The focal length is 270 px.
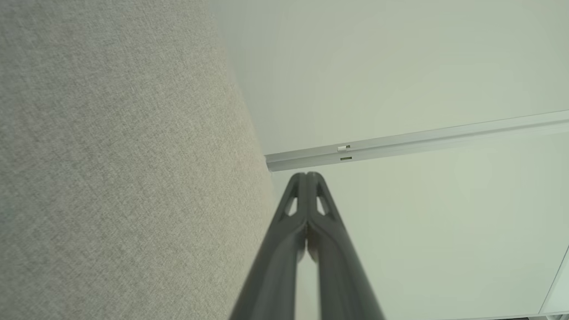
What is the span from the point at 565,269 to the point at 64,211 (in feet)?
4.323

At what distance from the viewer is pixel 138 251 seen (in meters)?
0.169

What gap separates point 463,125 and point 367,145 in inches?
8.98

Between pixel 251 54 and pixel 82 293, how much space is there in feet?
1.931

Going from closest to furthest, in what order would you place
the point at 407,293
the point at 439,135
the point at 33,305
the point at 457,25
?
the point at 33,305, the point at 457,25, the point at 439,135, the point at 407,293

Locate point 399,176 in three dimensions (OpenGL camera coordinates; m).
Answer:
(0.324, -0.047, -0.738)

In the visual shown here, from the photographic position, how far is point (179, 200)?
21.3 centimetres

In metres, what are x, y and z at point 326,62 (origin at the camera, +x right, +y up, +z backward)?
(0.096, 0.219, -0.605)

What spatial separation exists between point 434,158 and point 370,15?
39.6 centimetres

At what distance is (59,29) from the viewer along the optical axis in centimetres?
14.4

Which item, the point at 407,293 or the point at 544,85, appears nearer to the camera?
the point at 544,85

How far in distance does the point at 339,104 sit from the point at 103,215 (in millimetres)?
578

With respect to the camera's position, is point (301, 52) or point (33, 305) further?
point (301, 52)

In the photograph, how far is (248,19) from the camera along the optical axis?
1.948ft

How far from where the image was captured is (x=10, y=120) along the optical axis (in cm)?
11.7

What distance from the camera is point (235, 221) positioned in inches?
11.66

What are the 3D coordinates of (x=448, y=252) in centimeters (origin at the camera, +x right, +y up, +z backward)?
(55.6, -31.4, -86.5)

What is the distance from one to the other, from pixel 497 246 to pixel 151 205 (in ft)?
3.414

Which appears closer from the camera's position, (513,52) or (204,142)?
(204,142)

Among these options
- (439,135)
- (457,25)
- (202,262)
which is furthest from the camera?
(439,135)

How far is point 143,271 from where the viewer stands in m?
0.171

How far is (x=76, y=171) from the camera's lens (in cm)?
14.1

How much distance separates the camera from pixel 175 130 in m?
0.222
